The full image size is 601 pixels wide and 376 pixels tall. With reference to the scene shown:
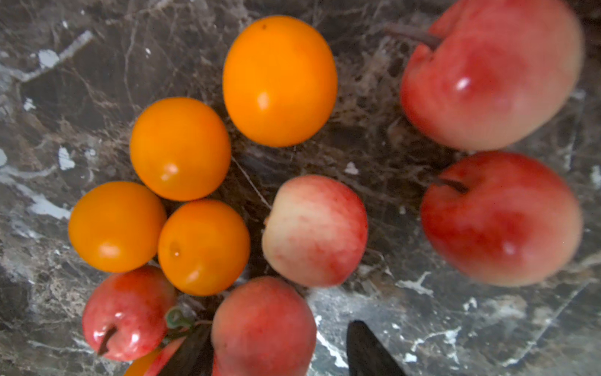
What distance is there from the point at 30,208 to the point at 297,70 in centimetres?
15.1

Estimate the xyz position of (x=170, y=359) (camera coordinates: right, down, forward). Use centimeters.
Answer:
(-3.9, 4.8, 7.0)

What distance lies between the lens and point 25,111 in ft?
0.336

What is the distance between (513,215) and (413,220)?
0.036 meters

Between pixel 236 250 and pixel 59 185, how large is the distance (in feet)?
0.329

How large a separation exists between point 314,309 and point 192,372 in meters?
0.060

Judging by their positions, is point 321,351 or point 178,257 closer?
point 178,257

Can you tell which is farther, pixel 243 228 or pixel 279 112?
pixel 243 228

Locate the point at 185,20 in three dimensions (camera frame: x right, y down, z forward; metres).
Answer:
(-0.042, -0.056, 0.088)

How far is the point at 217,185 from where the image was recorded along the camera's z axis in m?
0.086

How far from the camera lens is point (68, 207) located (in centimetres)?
11.4

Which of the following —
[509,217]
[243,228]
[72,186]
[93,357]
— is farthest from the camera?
[93,357]

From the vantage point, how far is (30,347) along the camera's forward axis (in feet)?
0.476

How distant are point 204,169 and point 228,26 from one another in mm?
49

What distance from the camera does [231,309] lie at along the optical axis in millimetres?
84

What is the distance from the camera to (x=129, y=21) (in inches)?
3.53

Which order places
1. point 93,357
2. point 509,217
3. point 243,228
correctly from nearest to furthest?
1. point 509,217
2. point 243,228
3. point 93,357

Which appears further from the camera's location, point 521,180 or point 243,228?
point 243,228

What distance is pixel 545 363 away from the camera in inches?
4.44

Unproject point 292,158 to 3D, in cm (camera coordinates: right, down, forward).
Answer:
(-0.4, -1.1, 9.8)

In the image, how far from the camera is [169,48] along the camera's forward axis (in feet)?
0.299

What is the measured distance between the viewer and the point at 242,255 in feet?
0.285

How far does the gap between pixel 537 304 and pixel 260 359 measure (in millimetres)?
110
